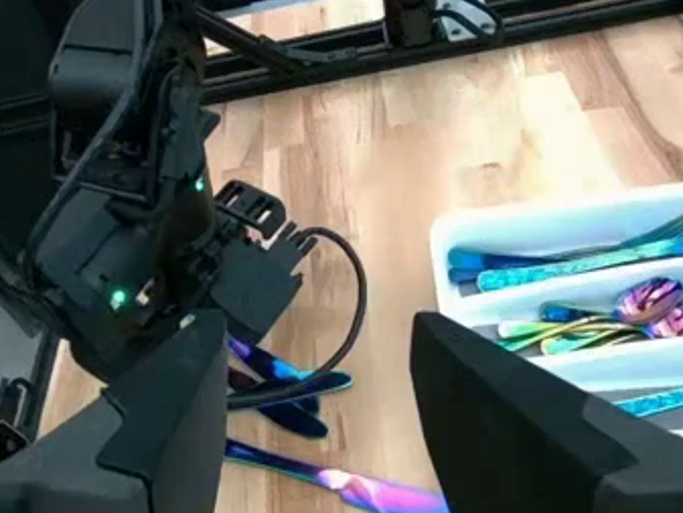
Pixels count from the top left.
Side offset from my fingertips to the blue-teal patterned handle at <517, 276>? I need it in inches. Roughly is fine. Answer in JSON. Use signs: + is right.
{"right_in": 7}
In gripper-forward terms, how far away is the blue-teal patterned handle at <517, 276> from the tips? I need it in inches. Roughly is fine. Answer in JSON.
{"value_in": 13}
